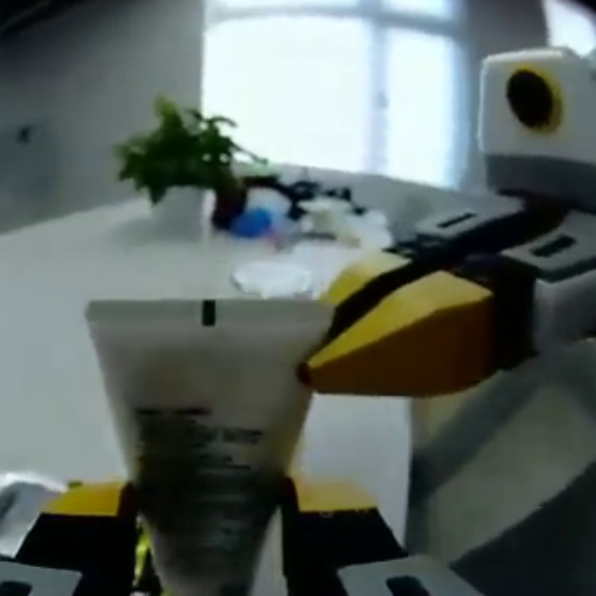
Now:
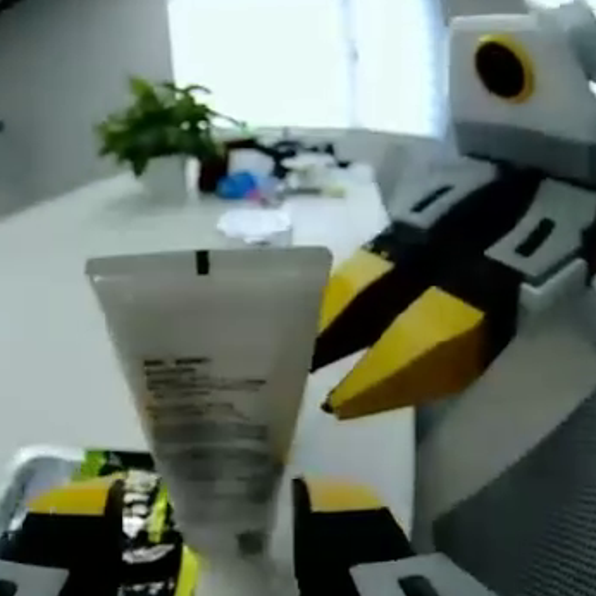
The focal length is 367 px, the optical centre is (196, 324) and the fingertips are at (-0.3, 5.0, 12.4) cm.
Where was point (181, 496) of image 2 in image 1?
[163, 547]
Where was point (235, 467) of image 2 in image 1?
[222, 518]
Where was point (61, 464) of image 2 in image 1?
[45, 492]
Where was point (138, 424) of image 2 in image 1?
[126, 463]
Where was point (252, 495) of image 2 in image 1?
[236, 547]
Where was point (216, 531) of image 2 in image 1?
[196, 582]
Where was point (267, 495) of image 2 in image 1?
[252, 548]
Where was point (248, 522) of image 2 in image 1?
[230, 575]
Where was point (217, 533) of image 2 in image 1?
[197, 584]
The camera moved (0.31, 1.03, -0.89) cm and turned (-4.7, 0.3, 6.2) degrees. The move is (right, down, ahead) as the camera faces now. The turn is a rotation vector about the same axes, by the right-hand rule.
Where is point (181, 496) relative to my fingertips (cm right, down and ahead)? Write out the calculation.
Match in image 1: (163, 547)
Lens distortion: too large to triangulate
Depth ≈ 13.2 cm
Right of the camera ≈ -0.6 cm
Down from the camera ≈ 6.7 cm
From the fingertips = (right, down, depth) − fingertips = (-0.6, 6.7, 13.2) − (-0.3, 5.0, 12.4) = (-0.3, 1.7, 0.8) cm
Between the fingers? maybe
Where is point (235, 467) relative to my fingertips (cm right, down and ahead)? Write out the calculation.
Match in image 1: (222, 518)
Lens distortion: too large to triangulate
Depth ≈ 11.8 cm
Right of the camera ≈ 1.3 cm
Down from the camera ≈ 4.8 cm
From the fingertips = (right, down, depth) − fingertips = (1.3, 4.8, 11.8) − (-0.3, 5.0, 12.4) = (1.6, -0.2, -0.6) cm
Between the fingers? yes
